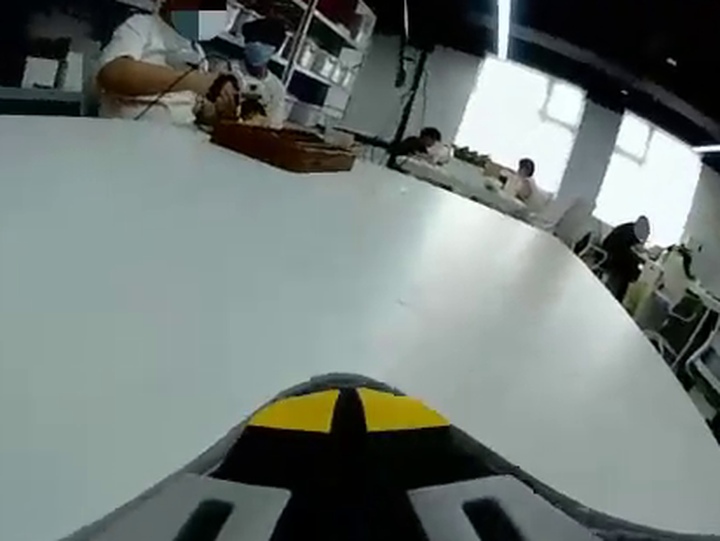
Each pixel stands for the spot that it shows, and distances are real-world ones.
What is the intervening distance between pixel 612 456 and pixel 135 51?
1.448 metres

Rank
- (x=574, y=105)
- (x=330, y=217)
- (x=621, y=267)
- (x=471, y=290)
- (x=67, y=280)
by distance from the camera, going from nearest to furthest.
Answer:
(x=67, y=280), (x=471, y=290), (x=330, y=217), (x=621, y=267), (x=574, y=105)

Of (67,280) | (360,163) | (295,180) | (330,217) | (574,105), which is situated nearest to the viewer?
(67,280)

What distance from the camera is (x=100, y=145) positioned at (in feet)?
1.562

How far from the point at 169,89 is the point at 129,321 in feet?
3.388

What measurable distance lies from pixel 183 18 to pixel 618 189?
5932mm

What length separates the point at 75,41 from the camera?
162.6 cm

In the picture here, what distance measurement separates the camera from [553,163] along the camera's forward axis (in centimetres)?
493.4

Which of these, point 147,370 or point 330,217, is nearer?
point 147,370

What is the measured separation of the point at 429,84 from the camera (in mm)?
5335

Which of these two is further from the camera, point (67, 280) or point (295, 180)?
point (295, 180)

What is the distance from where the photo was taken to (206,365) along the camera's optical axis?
177mm

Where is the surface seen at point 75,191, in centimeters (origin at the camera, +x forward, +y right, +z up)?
(29.4, -29.6, 7.4)

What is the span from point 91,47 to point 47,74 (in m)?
0.412

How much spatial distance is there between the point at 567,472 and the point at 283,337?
199 mm

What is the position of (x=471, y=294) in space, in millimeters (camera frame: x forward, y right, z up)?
(414, 129, -29)

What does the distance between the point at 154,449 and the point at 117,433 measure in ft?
0.056

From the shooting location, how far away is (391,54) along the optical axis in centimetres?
494.4

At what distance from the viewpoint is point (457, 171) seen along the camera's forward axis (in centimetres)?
332.1

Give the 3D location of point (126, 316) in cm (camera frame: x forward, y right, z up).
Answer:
(18.1, -13.3, -3.0)

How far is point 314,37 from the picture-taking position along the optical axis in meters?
3.843

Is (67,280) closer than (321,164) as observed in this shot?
Yes

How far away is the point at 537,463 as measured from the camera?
0.584ft
